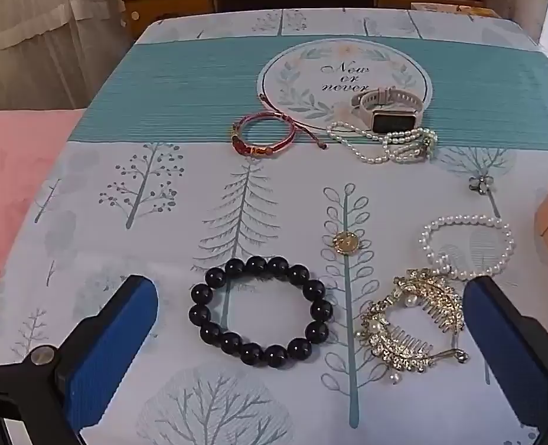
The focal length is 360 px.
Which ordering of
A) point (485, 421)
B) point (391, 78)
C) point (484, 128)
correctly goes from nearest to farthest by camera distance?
point (485, 421), point (484, 128), point (391, 78)

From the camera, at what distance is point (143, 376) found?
0.228 metres

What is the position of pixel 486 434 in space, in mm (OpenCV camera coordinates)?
(127, 143, 174)

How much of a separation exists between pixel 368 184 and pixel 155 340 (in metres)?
0.213

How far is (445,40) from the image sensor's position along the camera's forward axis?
43.8 cm

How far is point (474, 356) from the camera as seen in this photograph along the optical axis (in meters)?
0.207

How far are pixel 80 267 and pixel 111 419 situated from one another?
132 millimetres

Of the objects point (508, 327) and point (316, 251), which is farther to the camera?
point (316, 251)

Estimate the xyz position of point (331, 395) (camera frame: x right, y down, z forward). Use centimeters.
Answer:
(3.3, 11.0, 21.0)

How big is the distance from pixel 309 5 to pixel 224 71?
2.278 ft

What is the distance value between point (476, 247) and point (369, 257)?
88 millimetres

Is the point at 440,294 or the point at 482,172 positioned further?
the point at 482,172

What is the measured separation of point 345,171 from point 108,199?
0.736 ft

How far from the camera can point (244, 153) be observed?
0.338m

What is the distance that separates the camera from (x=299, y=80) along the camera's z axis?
402 millimetres

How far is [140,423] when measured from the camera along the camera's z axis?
0.208m

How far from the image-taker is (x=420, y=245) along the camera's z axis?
260 mm

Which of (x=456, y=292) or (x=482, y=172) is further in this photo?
(x=482, y=172)

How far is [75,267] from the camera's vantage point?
0.930 feet

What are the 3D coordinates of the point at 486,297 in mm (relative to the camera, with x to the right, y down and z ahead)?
(61, 24, 93)

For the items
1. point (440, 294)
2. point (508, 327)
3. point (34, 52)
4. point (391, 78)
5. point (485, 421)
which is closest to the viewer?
point (508, 327)

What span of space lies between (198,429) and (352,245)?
0.172 metres

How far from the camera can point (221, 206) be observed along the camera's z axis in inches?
12.05
